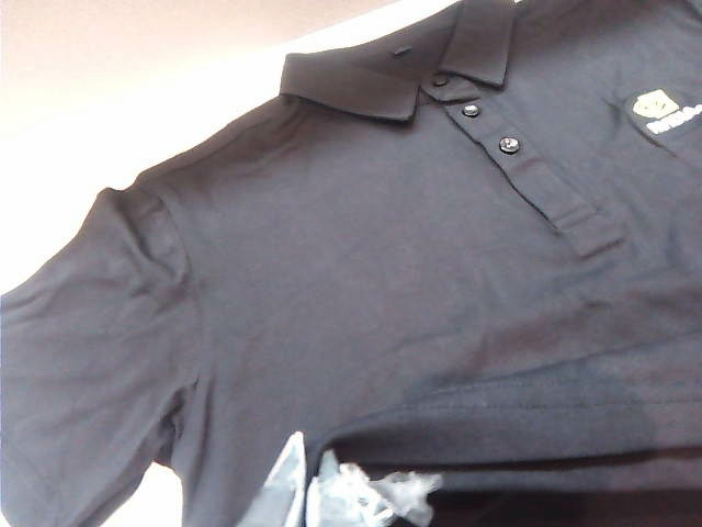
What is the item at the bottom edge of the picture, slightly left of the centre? It appears to be the tips of the gripper, covered in worn, pale material.
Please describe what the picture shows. The picture shows a dark, short-sleeved polo shirt with a buttoned placket and a chest logo, lying on a pale surface with its lower part folded, while worn, pale gripper tips are visible at the bottom edge.
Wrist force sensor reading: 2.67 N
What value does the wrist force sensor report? The wrist force sensor reports 2.67 N.
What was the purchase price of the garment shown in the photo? The purchase price cannot be determined from the photo.
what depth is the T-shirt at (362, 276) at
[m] I'd estimate 0.285 m.
